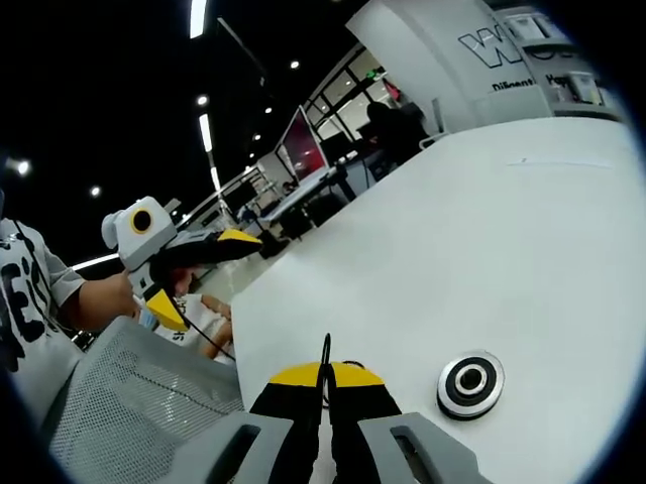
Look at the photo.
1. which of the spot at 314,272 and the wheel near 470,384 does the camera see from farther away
spot at 314,272
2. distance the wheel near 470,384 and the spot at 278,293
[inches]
13.5
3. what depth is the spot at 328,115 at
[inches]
147.9
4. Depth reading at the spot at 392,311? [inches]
7.7
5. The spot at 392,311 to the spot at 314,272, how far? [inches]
7.5
